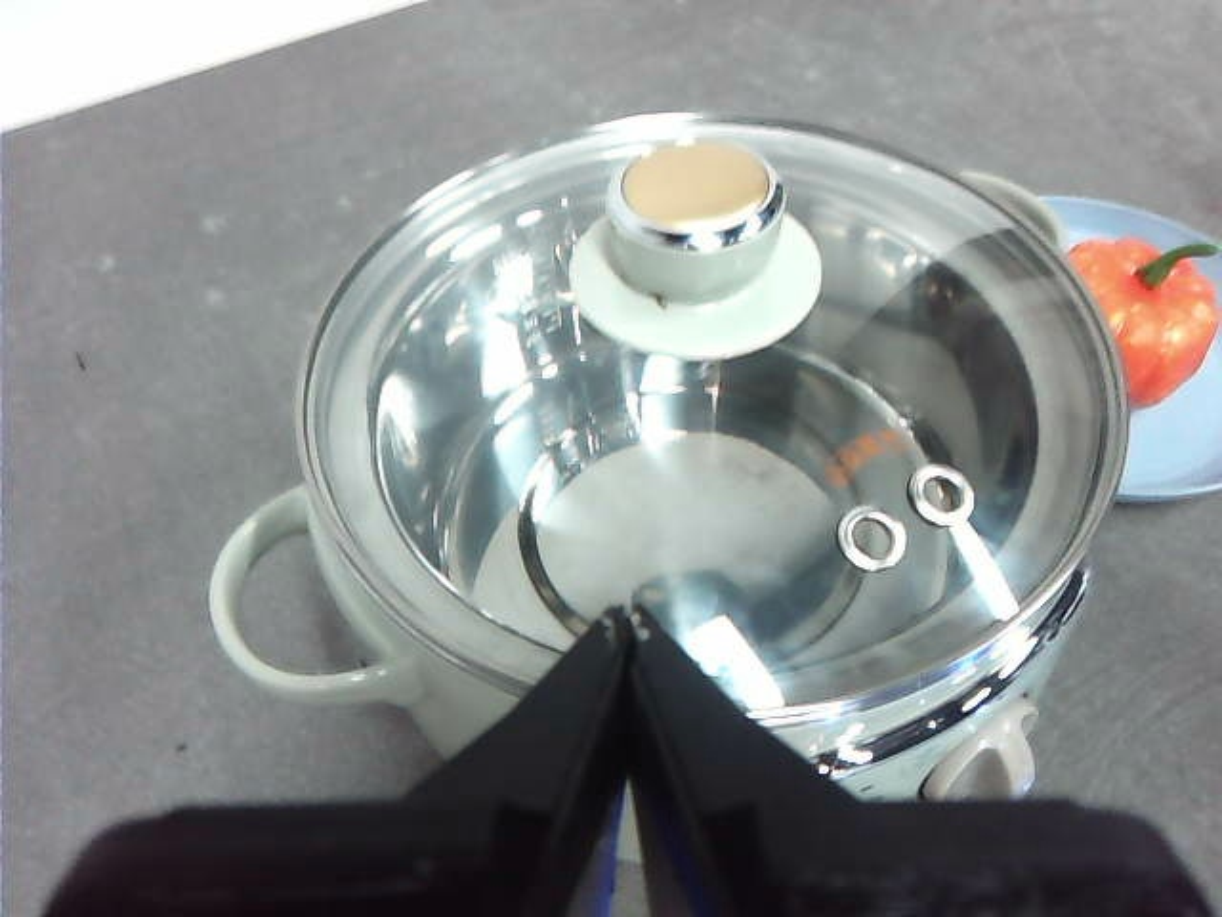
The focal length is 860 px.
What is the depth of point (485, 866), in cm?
5.2
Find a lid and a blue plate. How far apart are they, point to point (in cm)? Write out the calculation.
Lid: pixel (846, 488), depth ≈ 33.8 cm
Blue plate: pixel (1173, 463), depth ≈ 39.0 cm
Gap across the image ≈ 15.9 cm
Depth gap = 39.0 − 33.8 = 5.2 cm
Distance = √(gap across the image² + depth gap²) = √(15.9² + 5.2²) = 16.7 cm
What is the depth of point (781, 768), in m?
0.083
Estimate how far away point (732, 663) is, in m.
0.240
